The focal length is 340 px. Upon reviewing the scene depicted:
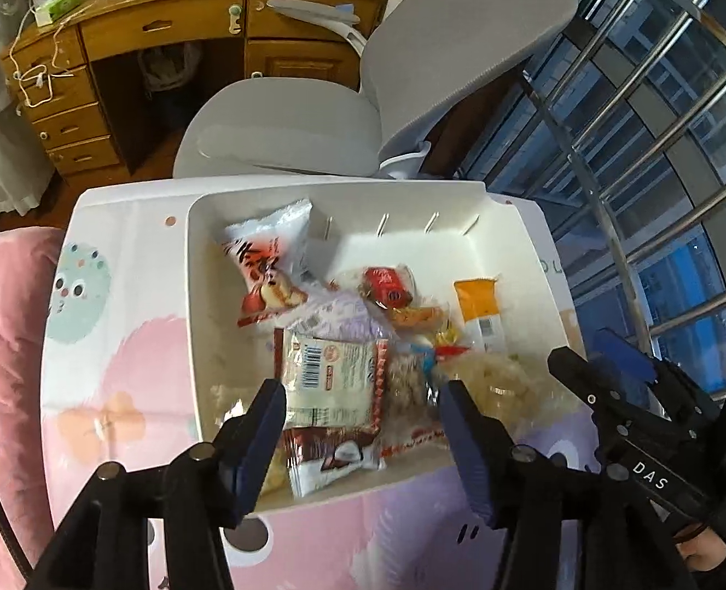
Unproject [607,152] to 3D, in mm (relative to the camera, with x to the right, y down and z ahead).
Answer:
(991, -581, 1009)

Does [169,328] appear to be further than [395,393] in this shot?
Yes

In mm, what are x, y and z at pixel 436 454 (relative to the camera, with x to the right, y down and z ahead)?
(60, 130, 249)

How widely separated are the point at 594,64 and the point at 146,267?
0.76 metres

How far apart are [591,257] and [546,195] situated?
2.080 feet

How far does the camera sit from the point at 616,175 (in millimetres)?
394

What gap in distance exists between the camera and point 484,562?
0.845 feet

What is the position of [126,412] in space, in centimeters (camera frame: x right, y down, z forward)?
(-22.1, 10.8, 24.4)

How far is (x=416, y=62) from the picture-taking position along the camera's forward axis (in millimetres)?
458

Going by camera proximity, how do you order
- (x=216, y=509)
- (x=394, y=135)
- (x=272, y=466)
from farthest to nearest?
(x=394, y=135) → (x=272, y=466) → (x=216, y=509)

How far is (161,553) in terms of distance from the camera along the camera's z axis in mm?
199

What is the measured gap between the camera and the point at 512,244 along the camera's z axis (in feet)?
1.09

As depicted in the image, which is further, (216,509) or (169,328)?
(169,328)

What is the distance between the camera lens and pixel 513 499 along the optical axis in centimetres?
6.2

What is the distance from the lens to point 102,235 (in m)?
0.30

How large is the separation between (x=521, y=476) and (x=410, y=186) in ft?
0.92

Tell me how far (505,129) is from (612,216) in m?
0.39

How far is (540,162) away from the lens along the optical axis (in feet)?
3.38

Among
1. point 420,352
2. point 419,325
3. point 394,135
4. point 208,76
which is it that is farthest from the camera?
point 208,76

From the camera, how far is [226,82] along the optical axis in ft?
3.56

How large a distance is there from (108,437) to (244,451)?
27.6 cm

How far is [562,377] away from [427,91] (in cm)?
42.9

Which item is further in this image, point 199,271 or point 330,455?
point 199,271
